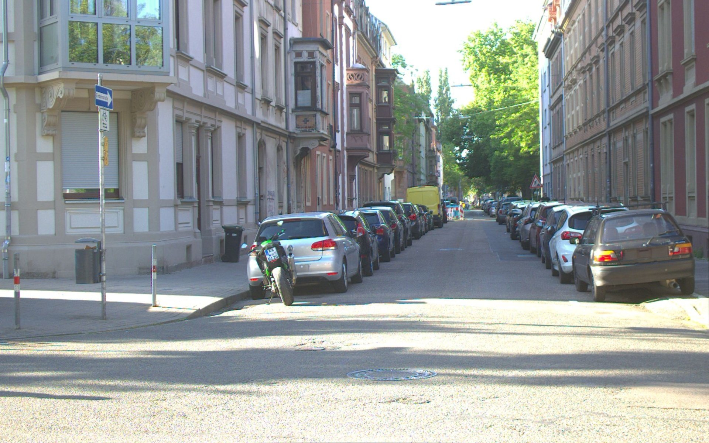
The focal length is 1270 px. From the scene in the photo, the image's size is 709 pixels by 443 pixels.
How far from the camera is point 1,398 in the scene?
10.3m

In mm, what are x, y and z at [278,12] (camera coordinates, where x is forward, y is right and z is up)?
(41013, -2389, 6597)

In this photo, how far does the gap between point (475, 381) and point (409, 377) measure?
25.3 inches

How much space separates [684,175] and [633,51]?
12.1 metres

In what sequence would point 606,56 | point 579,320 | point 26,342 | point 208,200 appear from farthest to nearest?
point 606,56 > point 208,200 > point 579,320 > point 26,342

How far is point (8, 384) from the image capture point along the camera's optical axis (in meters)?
11.3

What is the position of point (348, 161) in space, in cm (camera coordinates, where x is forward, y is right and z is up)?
(6067, -18, 266)

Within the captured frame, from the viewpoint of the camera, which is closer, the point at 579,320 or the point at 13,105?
the point at 579,320

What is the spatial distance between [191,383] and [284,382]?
81 centimetres

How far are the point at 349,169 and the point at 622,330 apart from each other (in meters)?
47.2

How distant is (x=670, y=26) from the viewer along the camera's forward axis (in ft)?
121

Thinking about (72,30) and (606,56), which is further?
(606,56)

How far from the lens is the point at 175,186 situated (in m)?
27.0

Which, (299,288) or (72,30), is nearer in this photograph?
(299,288)

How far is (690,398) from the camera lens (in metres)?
9.67

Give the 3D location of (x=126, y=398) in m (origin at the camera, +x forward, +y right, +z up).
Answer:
(10.19, -1.82, -1.46)

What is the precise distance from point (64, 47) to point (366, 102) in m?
43.0

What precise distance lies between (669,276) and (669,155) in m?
19.3

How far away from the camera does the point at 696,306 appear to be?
18561mm

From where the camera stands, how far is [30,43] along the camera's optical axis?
2498 centimetres

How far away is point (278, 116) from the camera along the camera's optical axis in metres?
40.9

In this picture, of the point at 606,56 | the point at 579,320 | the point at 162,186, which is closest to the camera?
the point at 579,320

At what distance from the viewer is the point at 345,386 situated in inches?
424
